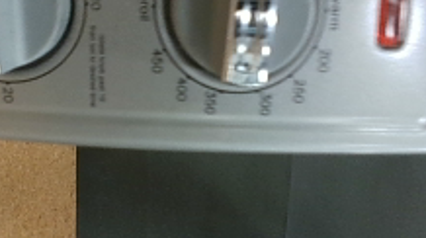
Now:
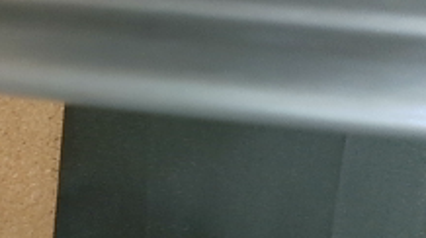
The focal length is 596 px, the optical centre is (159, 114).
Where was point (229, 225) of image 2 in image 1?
[212, 167]
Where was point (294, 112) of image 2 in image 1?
moved
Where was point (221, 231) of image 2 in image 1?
[206, 172]
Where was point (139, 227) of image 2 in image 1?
[142, 172]
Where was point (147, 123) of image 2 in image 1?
hidden
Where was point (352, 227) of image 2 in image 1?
[308, 164]
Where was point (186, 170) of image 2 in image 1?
hidden
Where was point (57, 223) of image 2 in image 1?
[79, 172]
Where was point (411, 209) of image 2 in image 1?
hidden
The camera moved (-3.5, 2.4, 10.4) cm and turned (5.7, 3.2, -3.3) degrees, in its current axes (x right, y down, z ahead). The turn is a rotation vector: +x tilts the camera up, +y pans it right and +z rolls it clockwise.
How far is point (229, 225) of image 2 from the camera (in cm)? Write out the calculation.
Match in image 1: (212, 167)
Lens distortion: small
Corrected for the turn = (212, 167) rotated by (-5.7, -3.2, 3.3) degrees = (174, 229)
Parallax in x = 174 - 229 = -55 px
Pixels from centre = 174 - 159 = 15 px
Depth = (focal length * move right - pixels from centre * move ahead) / parallax = (596 * (-3.5) - 15 * 10.4) / (-55) = (-2086 - 156) / (-55) = -2242 / (-55) = 40.8 cm
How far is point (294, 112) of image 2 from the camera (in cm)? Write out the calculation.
Match in image 1: it moved, so can't triangulate
Depth by eye: about 5.7 cm
